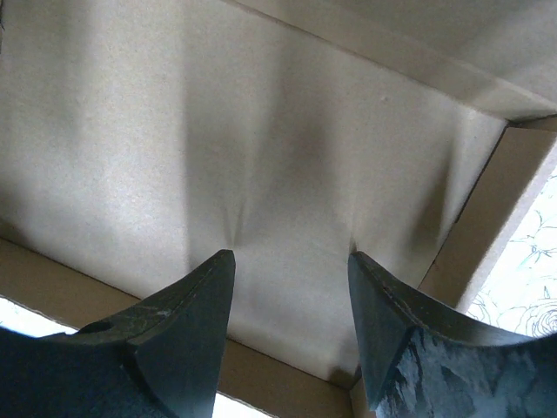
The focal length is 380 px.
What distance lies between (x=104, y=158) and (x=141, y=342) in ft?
0.384

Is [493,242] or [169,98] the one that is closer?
[493,242]

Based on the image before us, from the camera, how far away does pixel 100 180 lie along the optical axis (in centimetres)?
16.2

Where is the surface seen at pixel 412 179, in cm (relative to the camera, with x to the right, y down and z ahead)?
(5.1, -1.1, 14.1)

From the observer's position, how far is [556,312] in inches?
5.76

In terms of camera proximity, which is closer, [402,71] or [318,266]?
[402,71]

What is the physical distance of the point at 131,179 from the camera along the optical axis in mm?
160

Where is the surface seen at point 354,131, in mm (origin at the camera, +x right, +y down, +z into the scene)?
(29, -29, 141)

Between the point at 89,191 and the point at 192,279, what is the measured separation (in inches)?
3.29

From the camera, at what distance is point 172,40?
5.65 inches

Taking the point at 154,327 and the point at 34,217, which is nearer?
the point at 154,327

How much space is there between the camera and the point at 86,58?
0.151 metres

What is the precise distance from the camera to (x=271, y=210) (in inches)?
6.03

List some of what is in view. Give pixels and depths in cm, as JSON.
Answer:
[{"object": "bare floor panel", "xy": [180, 157], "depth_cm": 15.4}]

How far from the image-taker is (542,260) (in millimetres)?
142

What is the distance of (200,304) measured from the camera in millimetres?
99

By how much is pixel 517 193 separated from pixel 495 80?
0.037 meters

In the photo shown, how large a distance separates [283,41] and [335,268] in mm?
90
